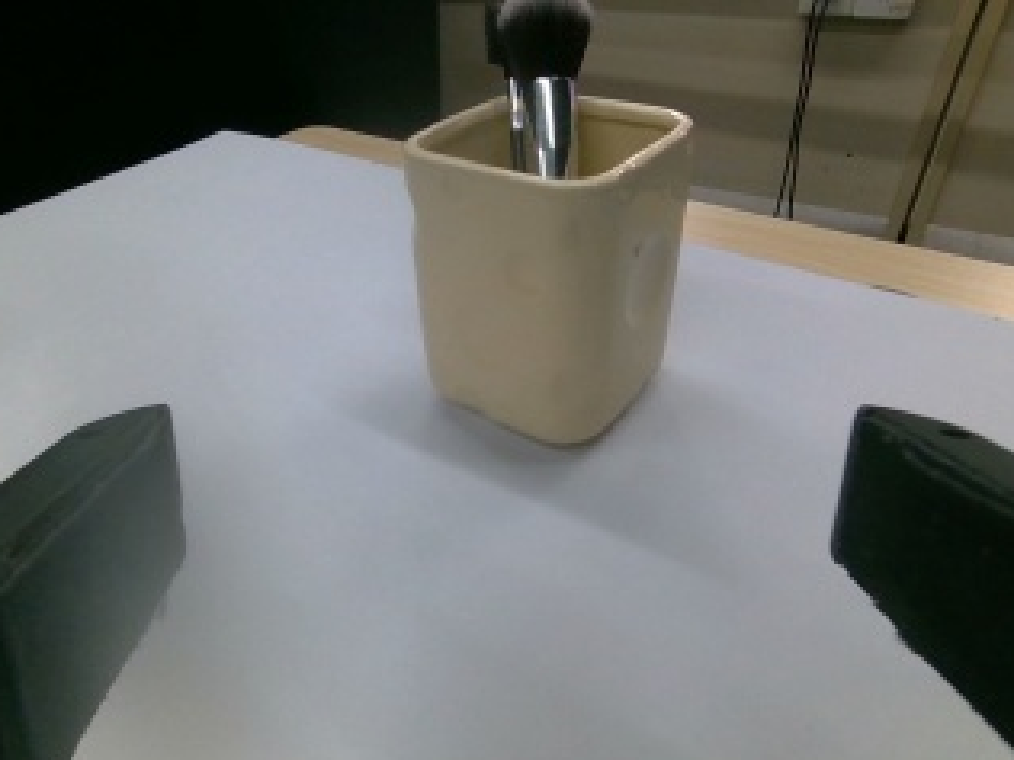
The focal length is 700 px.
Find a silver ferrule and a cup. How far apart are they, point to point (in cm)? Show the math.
Silver ferrule: at (547, 94), depth ≈ 25.5 cm
Cup: at (543, 251), depth ≈ 21.5 cm
Difference across the image ≈ 6.6 cm
Depth difference = 25.5 - 21.5 = 4.0 cm
Straight-line distance = sqrt(difference across the image^2 + depth difference^2) = sqrt(6.6^2 + 4.0^2) = 7.7 cm
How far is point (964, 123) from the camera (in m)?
1.172
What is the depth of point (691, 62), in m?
1.354
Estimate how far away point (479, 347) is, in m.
0.257
